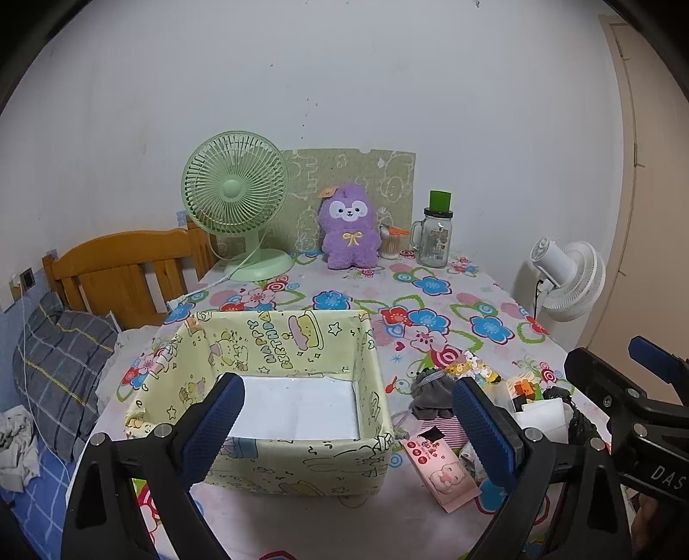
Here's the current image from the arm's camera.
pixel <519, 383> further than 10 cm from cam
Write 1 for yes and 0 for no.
1
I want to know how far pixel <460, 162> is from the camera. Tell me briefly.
64.6 cm, roughly.
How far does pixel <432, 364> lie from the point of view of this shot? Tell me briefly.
34.2 cm.
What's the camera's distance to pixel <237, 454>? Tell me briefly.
Roughly 13.9 cm from the viewpoint.
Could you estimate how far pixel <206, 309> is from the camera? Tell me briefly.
About 46.6 cm.
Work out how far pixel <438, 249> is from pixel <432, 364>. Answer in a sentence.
I'd say 36.4 cm.
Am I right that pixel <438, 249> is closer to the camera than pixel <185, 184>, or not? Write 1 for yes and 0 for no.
0
